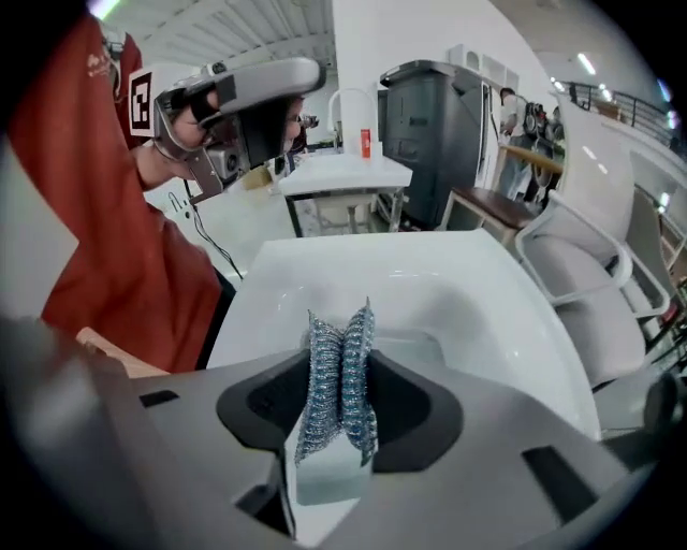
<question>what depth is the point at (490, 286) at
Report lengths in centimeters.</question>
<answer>17.1</answer>
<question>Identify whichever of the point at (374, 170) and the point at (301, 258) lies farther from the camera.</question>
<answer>point at (374, 170)</answer>
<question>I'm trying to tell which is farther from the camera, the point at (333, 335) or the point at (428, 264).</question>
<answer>point at (428, 264)</answer>
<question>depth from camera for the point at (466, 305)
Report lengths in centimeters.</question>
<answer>17.4</answer>
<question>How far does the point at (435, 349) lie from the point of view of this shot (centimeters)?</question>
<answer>20.6</answer>
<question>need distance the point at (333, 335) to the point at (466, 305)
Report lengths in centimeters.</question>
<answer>17.8</answer>
